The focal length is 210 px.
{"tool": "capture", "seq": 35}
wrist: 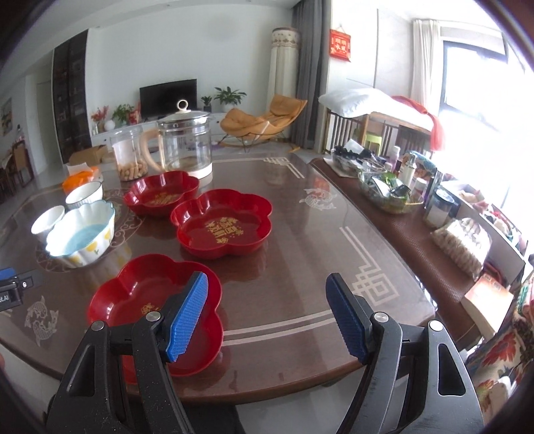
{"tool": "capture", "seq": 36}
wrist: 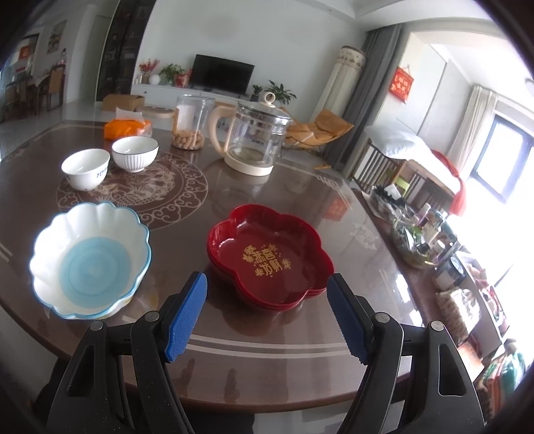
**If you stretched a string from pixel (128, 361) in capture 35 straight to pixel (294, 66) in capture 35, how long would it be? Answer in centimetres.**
299.0 centimetres

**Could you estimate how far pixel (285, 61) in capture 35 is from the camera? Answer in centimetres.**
205.8 centimetres

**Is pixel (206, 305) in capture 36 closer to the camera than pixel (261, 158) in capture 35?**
yes

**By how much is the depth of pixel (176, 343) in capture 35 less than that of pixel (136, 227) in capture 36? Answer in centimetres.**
16.3 centimetres

